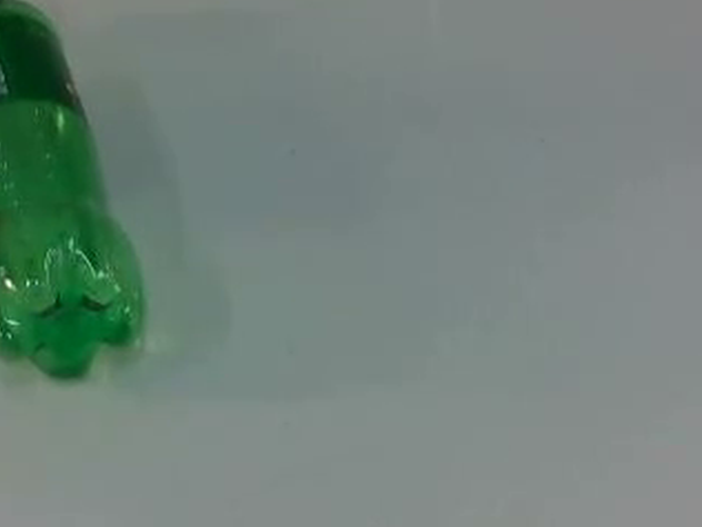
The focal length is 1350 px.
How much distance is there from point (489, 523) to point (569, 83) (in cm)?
24.7

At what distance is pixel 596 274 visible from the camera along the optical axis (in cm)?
54.9

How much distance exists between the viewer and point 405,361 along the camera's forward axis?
0.51 metres

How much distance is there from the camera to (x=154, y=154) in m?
0.59

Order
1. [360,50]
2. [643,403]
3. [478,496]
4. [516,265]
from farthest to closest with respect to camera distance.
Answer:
[360,50] → [516,265] → [643,403] → [478,496]

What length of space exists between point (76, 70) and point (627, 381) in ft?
0.94

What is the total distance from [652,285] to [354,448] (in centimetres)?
14.4

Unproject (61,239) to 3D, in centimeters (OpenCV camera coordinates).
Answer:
(-10.3, -0.9, 47.7)

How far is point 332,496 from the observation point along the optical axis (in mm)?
465

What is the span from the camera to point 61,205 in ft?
1.61

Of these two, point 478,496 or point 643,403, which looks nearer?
point 478,496

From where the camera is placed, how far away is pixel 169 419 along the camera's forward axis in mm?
485

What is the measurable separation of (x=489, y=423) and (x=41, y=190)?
0.605 ft

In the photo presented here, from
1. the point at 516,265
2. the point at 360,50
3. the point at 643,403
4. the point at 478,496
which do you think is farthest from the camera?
the point at 360,50

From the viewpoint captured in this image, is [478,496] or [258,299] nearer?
[478,496]

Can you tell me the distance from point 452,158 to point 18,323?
0.21 metres

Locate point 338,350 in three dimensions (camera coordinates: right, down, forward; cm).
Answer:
(-0.4, 3.3, 51.3)

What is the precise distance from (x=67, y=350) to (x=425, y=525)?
0.14 m

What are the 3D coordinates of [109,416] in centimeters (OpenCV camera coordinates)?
(-8.7, 5.5, 48.4)

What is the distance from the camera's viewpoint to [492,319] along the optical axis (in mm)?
529

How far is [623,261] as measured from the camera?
0.56 metres

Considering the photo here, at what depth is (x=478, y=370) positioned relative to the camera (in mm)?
510

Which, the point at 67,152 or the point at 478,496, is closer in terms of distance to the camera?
the point at 478,496
